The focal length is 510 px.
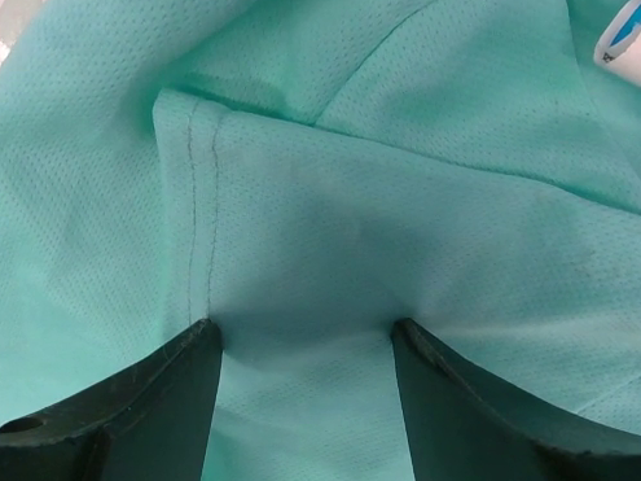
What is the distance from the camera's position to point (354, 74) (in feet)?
0.377

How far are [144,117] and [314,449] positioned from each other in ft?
0.366

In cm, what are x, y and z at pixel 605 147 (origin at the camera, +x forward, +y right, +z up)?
(11.8, 6.5, 2.1)

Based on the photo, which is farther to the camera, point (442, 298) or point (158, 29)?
point (442, 298)

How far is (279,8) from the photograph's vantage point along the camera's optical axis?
113mm

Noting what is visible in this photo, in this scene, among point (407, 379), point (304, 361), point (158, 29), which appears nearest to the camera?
point (158, 29)

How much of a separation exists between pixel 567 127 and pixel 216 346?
0.336ft

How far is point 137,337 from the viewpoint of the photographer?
0.151 metres

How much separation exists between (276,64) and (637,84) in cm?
8.0

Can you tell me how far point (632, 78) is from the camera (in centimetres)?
11.3

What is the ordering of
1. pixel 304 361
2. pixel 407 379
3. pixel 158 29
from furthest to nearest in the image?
pixel 304 361
pixel 407 379
pixel 158 29

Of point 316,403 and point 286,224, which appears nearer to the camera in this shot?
point 286,224

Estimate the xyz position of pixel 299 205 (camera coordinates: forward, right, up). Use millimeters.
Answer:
(127, -5, 8)

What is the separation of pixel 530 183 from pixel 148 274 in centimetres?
10.3

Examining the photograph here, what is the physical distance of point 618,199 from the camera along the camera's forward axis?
0.398ft

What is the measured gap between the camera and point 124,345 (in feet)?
0.498

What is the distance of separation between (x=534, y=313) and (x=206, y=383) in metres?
0.085

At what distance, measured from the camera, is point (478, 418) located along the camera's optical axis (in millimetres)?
76

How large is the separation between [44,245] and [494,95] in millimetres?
120

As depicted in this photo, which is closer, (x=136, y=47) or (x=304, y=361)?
(x=136, y=47)

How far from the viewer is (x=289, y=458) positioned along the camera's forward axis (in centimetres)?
16.4

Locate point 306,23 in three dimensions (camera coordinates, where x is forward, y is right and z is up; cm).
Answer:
(11.2, -0.3, 4.7)

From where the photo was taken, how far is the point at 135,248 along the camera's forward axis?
0.138 m
